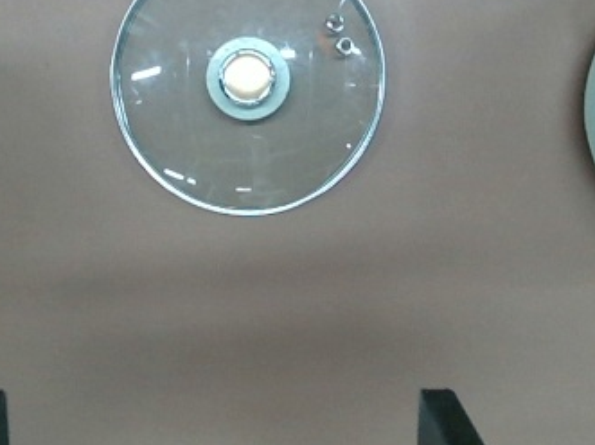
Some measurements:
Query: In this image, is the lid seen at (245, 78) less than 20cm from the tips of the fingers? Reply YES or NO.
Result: NO
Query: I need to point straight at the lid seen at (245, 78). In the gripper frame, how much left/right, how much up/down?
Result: left: 0.2cm and up: 7.9cm
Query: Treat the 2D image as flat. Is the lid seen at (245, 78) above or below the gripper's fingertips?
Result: above
